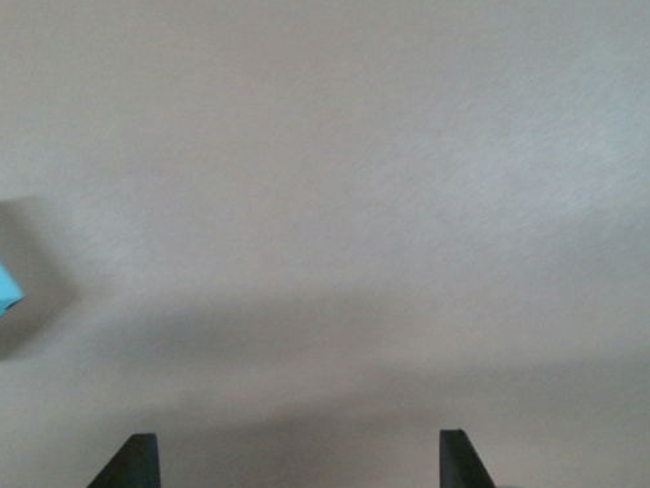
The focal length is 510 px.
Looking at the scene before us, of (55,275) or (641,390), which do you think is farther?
(55,275)

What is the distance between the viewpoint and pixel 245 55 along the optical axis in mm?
251

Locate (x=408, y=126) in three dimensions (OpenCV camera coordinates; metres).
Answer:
(0.040, -0.056, 0.244)

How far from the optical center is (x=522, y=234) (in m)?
0.238

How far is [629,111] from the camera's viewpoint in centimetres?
23.4

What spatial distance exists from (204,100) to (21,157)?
100 mm

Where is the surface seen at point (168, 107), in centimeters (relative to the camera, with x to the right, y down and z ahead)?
(-7.8, -6.8, 25.5)

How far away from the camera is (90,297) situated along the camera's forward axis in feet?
0.844

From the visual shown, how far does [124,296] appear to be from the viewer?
256 mm

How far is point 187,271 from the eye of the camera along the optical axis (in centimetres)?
25.3

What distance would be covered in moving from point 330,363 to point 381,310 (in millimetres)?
36

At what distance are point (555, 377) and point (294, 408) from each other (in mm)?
126

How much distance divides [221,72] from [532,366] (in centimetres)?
20.8

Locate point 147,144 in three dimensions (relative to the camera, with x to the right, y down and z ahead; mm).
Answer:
(-89, -50, 255)

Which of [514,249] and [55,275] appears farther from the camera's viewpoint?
[55,275]

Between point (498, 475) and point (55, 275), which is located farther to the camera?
point (55, 275)

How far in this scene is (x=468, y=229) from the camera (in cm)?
24.1

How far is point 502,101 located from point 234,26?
135 millimetres

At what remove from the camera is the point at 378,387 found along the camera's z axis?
24.4 cm

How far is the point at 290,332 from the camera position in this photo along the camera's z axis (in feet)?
0.813

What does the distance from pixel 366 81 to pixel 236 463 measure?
0.651 feet
